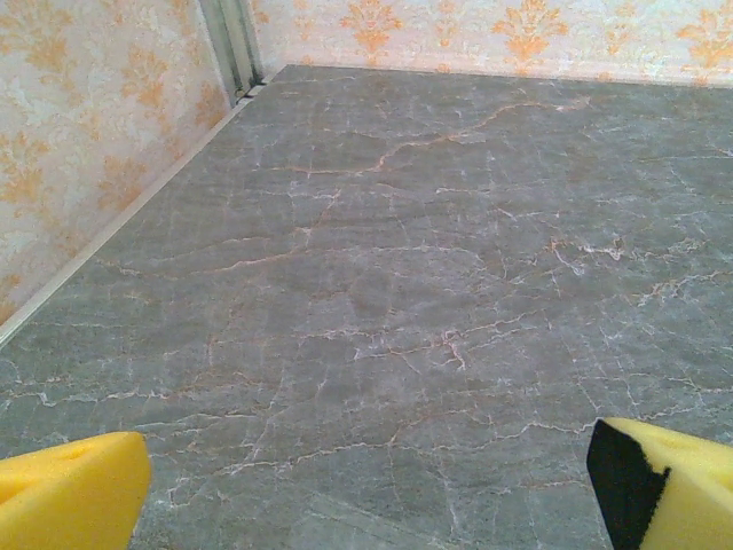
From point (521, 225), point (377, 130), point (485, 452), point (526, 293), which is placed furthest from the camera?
point (377, 130)

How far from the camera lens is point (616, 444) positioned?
85mm

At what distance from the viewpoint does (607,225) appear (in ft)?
0.853

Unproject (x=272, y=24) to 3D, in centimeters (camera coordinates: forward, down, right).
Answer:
(45.6, -25.6, -9.1)

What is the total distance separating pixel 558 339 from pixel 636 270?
6.6cm

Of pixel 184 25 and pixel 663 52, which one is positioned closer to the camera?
pixel 663 52

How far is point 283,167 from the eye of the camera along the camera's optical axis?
32.9 centimetres

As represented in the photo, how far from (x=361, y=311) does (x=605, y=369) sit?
4.53 inches

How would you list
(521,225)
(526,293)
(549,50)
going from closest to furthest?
(526,293)
(521,225)
(549,50)

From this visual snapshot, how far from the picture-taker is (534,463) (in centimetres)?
17.3

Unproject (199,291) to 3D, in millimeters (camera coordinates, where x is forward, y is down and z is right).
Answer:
(251, 9, -90)

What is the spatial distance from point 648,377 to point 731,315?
59mm

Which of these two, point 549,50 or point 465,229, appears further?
point 549,50

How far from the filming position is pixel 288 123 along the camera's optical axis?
377mm

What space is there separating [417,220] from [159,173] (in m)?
0.277

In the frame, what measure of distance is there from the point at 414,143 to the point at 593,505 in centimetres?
25.7

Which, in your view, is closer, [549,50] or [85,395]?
[85,395]

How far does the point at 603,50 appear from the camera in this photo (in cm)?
37.4

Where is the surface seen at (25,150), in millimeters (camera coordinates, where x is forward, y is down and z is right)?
(304, -86, -229)

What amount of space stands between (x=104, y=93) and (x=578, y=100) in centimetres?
38.1

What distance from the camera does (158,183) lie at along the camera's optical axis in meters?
0.335

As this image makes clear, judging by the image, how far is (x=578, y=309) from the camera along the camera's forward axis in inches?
8.67

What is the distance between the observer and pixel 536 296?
0.228 meters
